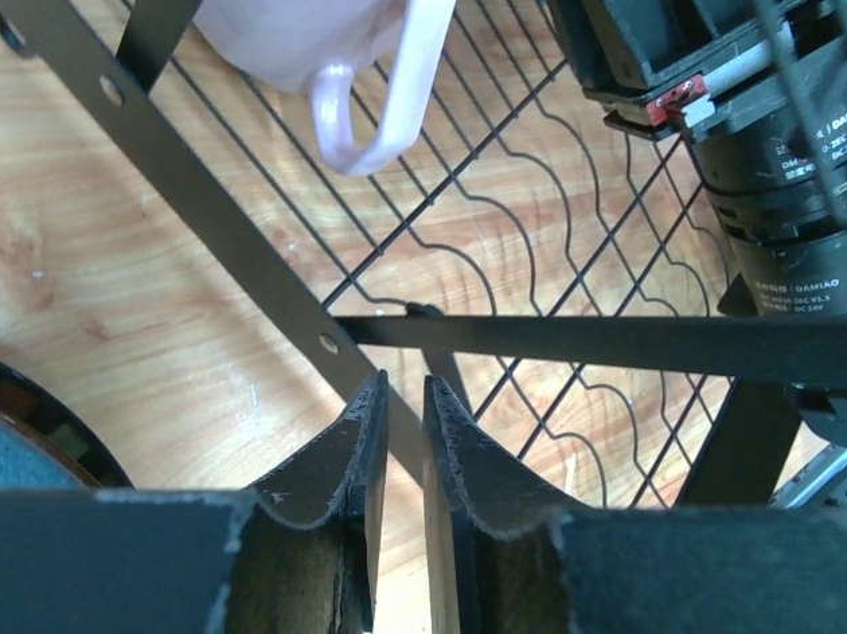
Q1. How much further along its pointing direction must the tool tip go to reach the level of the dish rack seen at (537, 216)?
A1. 16.9 cm

